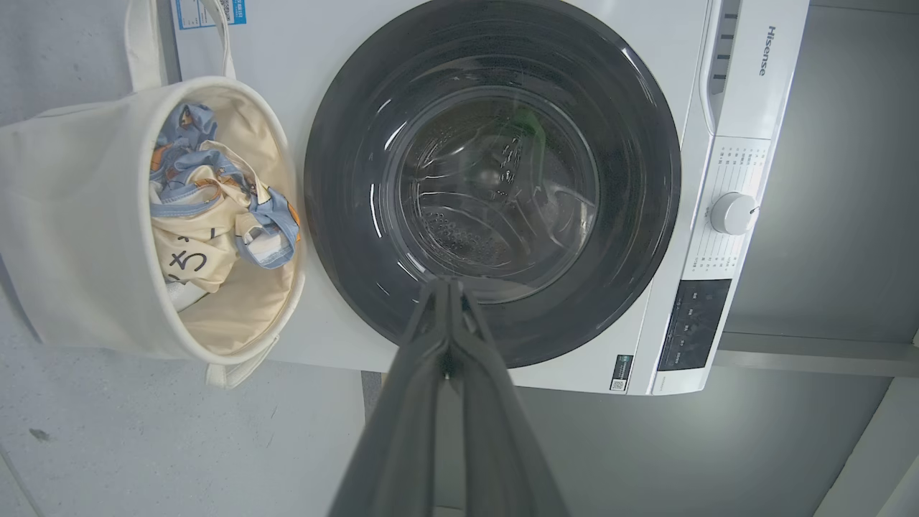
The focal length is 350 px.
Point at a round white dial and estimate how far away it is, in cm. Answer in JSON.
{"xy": [732, 216], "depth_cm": 43.8}
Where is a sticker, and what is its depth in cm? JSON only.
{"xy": [623, 360], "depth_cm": 53.2}
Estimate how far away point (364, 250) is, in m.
0.503
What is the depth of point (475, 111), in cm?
48.1
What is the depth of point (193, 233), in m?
0.363
